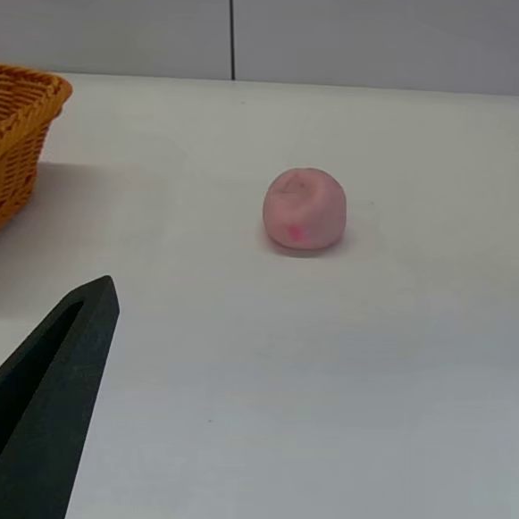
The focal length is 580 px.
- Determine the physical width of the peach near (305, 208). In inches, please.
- About 2.4 in.
